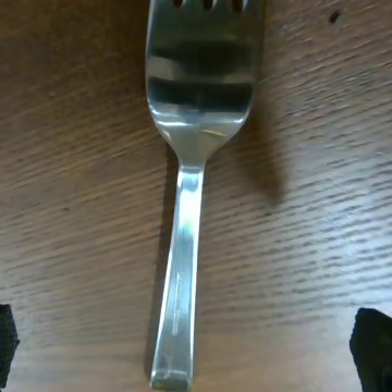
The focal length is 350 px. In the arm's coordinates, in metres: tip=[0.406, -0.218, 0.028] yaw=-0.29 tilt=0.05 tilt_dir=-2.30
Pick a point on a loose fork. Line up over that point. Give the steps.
Loose fork: at (195, 88)
Spot straight below the gripper: (182, 267)
Gap right in the picture ~ 0.002 m
Gap up in the picture ~ 0.058 m
Picture right, in the arm's axes = (cos(yaw), sin(yaw)) = (cos(-0.29), sin(-0.29)) = (0.958, -0.286)
Picture up, in the arm's axes = (-sin(yaw), cos(yaw)) = (0.286, 0.958)
Move = gap right * picture right + gap up * picture up = 0.002 * (0.958, -0.286) + 0.058 * (0.286, 0.958) = (0.019, 0.055) m
New position = tip + move = (0.406, -0.218) + (0.019, 0.055) = (0.425, -0.163) m
Distance to move = sqrt(0.019**2 + 0.055**2) = 0.058 m
Already lined up (within 0.02 m)? 0.058 >= 0.02, so no
